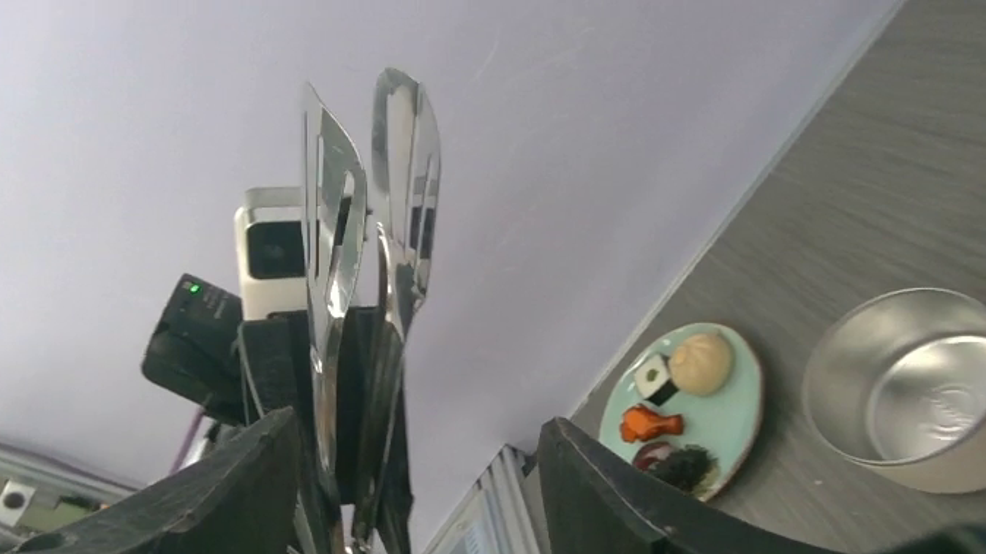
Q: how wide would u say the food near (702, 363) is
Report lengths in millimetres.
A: 50 millimetres.
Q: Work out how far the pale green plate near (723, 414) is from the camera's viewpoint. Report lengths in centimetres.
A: 56.0 centimetres.
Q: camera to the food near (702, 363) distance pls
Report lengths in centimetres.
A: 56.5 centimetres.
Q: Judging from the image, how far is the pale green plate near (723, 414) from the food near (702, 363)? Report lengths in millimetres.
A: 49 millimetres.
